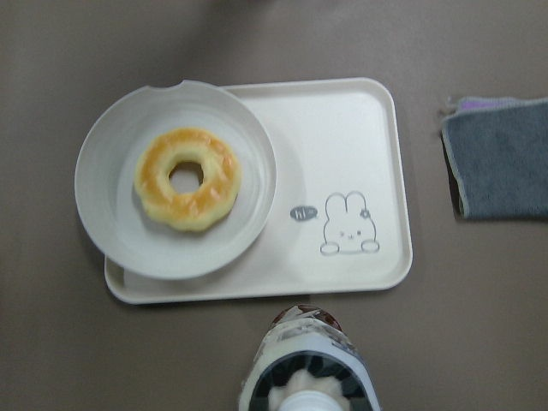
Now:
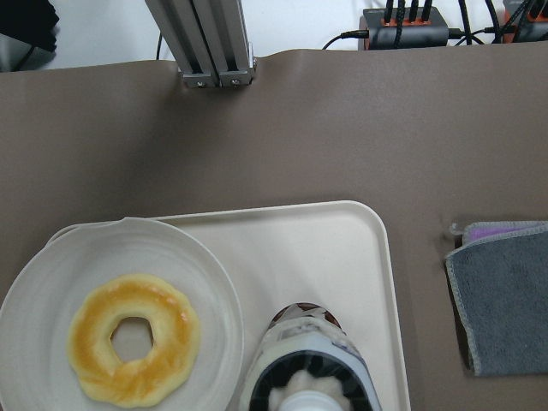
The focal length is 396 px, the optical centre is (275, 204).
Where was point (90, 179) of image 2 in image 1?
[149, 62]
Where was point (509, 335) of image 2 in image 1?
[493, 185]
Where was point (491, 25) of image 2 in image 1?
out of view
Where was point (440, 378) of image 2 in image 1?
[435, 220]
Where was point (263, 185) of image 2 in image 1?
[292, 69]
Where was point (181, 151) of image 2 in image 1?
[225, 42]
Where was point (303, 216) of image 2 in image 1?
[325, 93]
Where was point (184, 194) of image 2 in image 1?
[227, 75]
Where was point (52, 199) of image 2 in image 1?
[117, 77]
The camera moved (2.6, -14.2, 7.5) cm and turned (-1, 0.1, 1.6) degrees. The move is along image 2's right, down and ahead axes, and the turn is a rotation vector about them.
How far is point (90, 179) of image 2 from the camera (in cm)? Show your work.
In image 1: (149, 62)
Lens distortion: small
With the camera's turn undone = (149, 62) rotated by (1, -0.1, -1.6) degrees = (143, 58)
Disparity in y = 58 - 179 = -121 px
Pixels from centre = 58 - 204 = -146 px
Depth = (focal length * move down - pixels from centre * move ahead) / disparity = (396 * (-14.2) - (-146) * 7.5) / (-121) = (-5623.2 - (-1095)) / (-121) = -4528.2 / (-121) = 37.4 cm
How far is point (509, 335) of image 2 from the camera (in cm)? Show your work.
In image 1: (493, 185)
Lens distortion: small
With the camera's turn undone = (493, 185) rotated by (1, -0.1, -1.6) degrees = (492, 172)
Disparity in y = 172 - 335 = -163 px
Pixels from centre = 172 - 204 = -32 px
Depth = (focal length * move down - pixels from centre * move ahead) / disparity = (396 * (-14.2) - (-32) * 7.5) / (-163) = (-5623.2 - (-240)) / (-163) = -5383.2 / (-163) = 33.0 cm
